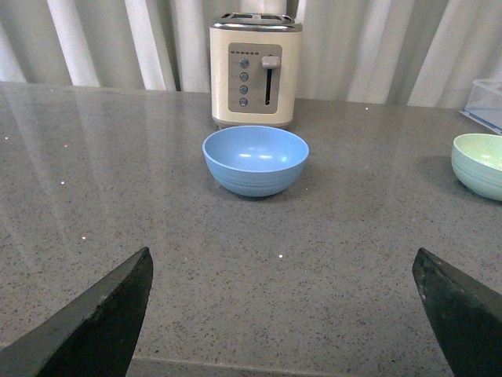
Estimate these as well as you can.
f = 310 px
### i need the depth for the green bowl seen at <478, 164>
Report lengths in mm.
393mm.

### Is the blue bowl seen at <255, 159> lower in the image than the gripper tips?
No.

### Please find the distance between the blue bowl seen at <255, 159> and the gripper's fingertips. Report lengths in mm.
374mm.

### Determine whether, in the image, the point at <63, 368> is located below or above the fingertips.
Below.

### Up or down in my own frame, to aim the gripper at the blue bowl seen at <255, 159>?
Down.

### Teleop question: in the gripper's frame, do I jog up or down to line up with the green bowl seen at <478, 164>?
Down.

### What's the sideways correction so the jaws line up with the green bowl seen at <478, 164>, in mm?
Right 281mm.

